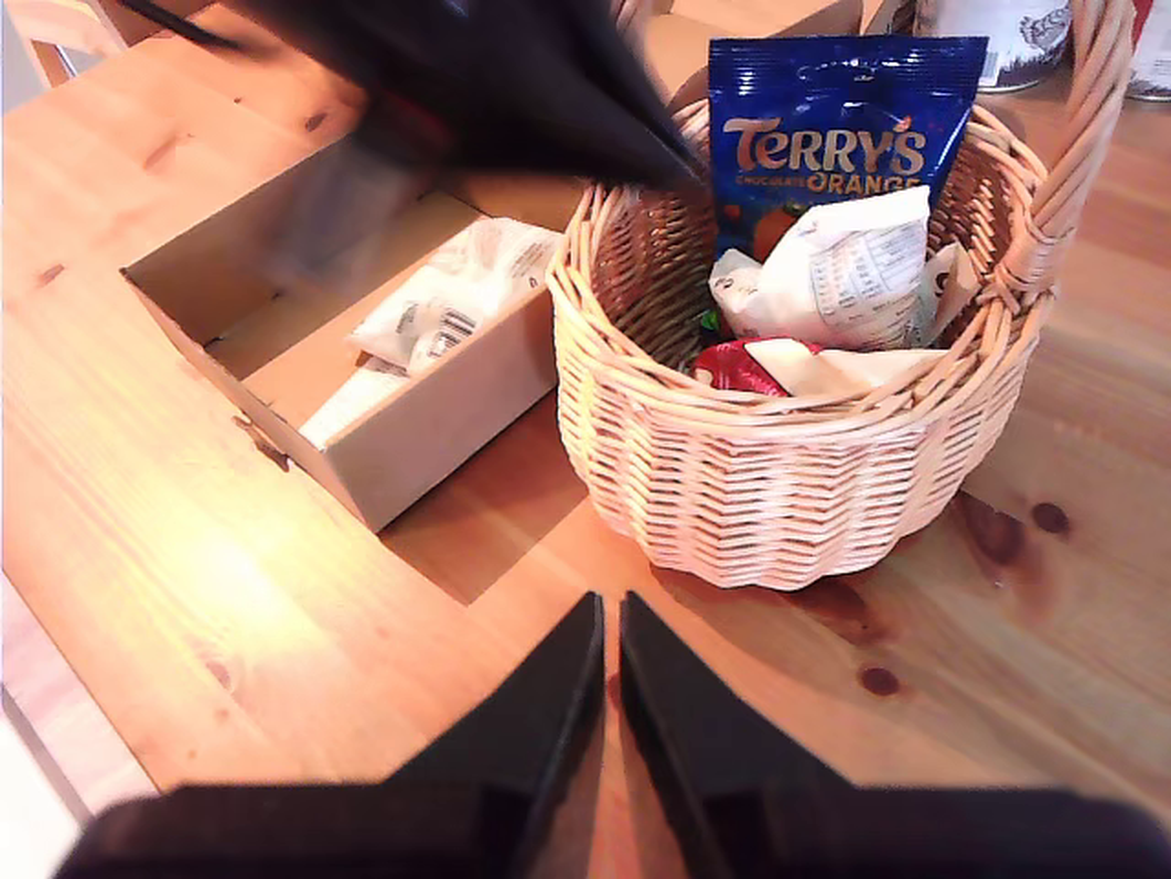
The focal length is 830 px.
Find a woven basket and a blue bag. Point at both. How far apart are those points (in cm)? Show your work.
Woven basket: at (738, 486), depth ≈ 27.8 cm
Blue bag: at (824, 119), depth ≈ 34.3 cm
Gap across the image ≈ 15.5 cm
Depth gap = 34.3 − 27.8 = 6.5 cm
Total distance = √(gap across the image² + depth gap²) = √(15.5² + 6.5²) = 16.8 cm
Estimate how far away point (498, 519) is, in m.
0.396
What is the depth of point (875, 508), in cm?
27.9
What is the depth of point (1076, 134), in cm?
24.0
